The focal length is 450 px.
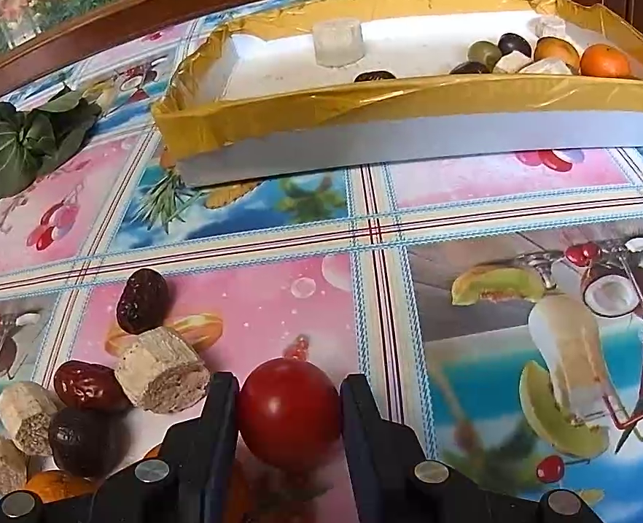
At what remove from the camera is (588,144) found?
0.20 m

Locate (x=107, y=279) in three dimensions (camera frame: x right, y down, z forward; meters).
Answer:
(-0.104, 0.008, 0.201)

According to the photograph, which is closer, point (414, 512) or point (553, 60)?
point (414, 512)

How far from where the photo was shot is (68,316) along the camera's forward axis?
0.618 feet

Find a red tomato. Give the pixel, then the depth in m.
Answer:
(289, 419), 0.107 m

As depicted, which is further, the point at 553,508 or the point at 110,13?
the point at 110,13

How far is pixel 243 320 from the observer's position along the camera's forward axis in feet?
0.56

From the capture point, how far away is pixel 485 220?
184 mm

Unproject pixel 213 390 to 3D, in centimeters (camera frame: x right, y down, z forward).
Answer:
(-2.7, 3.3, 10.8)

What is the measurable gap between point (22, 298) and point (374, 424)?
205mm

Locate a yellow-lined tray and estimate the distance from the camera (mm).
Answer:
(407, 103), 187 mm

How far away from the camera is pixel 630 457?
0.348 ft

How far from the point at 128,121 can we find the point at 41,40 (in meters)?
1.08

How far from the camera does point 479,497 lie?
71mm

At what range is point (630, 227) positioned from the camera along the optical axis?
16.5 centimetres

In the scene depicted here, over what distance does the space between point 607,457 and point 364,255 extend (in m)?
0.12

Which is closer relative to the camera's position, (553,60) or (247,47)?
(553,60)

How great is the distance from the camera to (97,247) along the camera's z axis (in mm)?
219

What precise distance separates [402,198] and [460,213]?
0.092ft
